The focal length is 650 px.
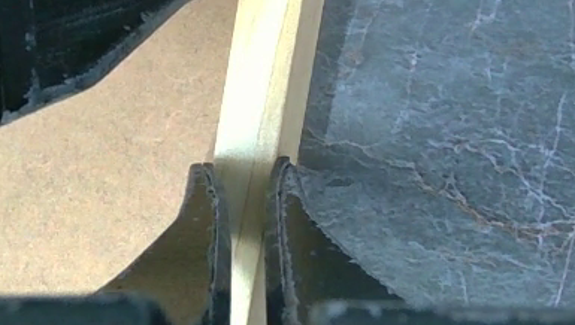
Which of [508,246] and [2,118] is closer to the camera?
[2,118]

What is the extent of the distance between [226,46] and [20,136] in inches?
2.72

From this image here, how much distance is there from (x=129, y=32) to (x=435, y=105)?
0.246 ft

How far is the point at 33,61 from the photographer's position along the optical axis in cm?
7.3

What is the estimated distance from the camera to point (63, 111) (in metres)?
0.17

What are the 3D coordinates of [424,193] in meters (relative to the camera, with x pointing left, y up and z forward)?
(-0.031, -0.007, 0.148)

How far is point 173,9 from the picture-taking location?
11.2 centimetres

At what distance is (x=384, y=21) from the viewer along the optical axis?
0.15m

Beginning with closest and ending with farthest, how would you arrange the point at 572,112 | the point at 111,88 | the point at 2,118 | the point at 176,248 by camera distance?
the point at 2,118 → the point at 176,248 → the point at 572,112 → the point at 111,88

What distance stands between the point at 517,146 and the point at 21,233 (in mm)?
134

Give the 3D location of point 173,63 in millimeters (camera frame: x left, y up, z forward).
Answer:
(29, 25, 159)

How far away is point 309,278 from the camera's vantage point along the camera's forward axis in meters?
0.08

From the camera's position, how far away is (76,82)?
0.09 metres

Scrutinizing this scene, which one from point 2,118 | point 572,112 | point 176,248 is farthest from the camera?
point 572,112

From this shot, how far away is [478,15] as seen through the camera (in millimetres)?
140

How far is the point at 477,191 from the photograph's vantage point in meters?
0.14

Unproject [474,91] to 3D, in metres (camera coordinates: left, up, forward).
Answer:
(-0.041, 0.016, 0.142)

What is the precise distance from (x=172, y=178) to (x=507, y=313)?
135 mm

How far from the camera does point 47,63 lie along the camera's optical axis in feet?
0.27

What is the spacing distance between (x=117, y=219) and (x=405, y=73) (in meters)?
0.08

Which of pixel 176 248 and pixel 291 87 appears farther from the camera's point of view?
pixel 291 87

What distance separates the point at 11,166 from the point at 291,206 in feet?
0.34

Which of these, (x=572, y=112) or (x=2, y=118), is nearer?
(x=2, y=118)
